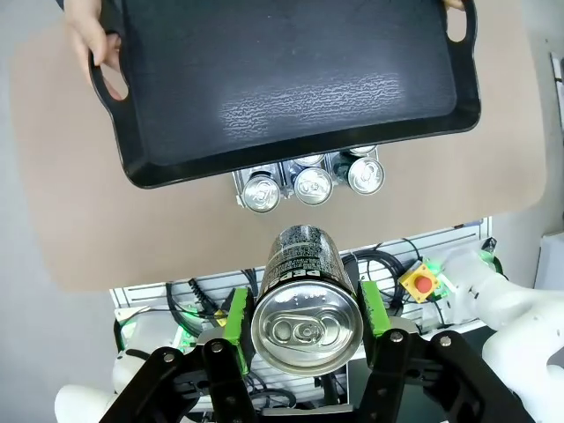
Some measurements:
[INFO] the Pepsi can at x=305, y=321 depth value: 130 mm.
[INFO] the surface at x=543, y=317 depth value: 415 mm.
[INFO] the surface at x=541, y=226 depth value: 1559 mm.
